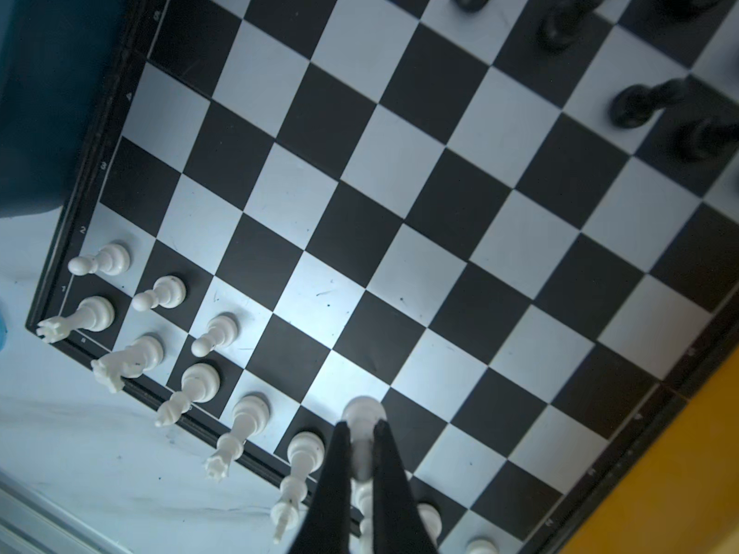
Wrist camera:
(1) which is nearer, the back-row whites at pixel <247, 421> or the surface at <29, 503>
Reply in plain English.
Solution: The back-row whites at pixel <247, 421> are nearer.
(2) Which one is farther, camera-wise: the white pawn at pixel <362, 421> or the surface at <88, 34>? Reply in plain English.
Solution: The surface at <88, 34>, it's more distant.
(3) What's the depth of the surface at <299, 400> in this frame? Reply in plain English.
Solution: Roughly 17.0 cm.
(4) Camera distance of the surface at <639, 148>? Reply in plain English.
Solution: Looks like 13.5 cm.
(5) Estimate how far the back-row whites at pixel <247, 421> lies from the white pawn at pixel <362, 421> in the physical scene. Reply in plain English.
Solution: That's roughly 9.1 cm.
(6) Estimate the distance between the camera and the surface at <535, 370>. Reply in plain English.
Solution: Close to 15.8 cm.
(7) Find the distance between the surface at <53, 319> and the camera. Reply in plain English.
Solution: Approximately 14.3 cm.
